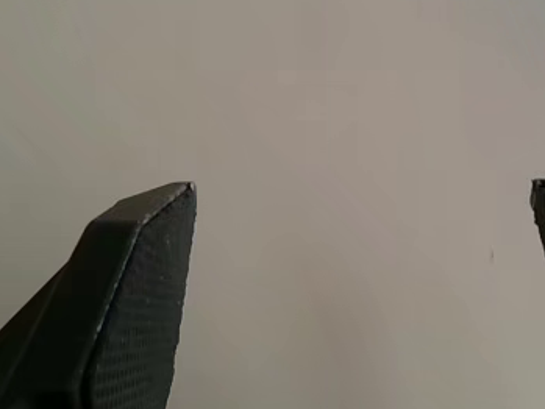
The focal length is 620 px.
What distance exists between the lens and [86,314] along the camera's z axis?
6.6cm

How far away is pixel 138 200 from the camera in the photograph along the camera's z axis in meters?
0.090

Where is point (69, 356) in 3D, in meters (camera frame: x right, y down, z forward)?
(-0.020, 0.015, 0.062)

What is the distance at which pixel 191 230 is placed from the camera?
0.101m

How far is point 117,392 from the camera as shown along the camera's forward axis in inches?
2.66

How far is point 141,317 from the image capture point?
0.074 m

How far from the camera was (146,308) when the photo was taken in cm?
7.6

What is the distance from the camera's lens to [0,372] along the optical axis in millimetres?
63

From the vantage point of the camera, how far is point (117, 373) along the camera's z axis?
0.067m

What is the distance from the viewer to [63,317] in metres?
0.066
